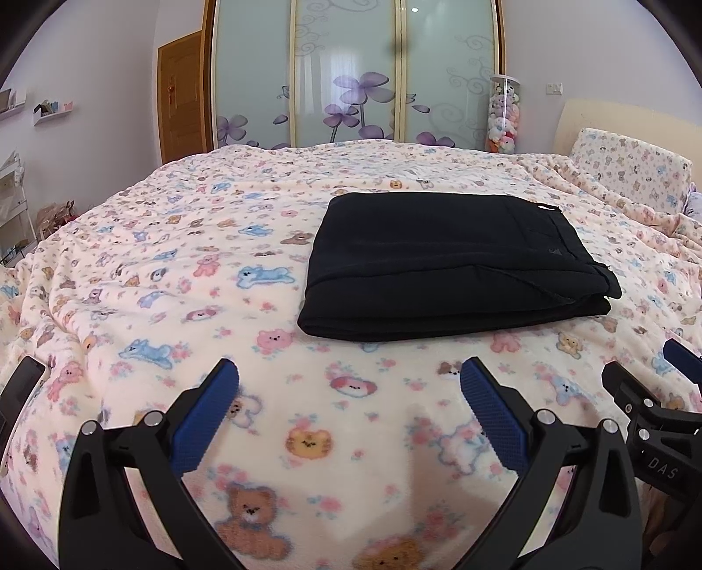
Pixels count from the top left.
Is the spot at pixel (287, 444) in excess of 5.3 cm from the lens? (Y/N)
Y

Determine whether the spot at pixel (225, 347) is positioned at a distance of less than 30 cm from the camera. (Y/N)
Y

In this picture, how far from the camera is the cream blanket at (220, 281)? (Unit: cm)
about 23.0 cm

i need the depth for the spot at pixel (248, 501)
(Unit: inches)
about 3.3 in

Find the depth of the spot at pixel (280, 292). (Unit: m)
about 0.222 m

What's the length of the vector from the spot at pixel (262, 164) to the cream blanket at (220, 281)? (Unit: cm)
about 64.5 cm

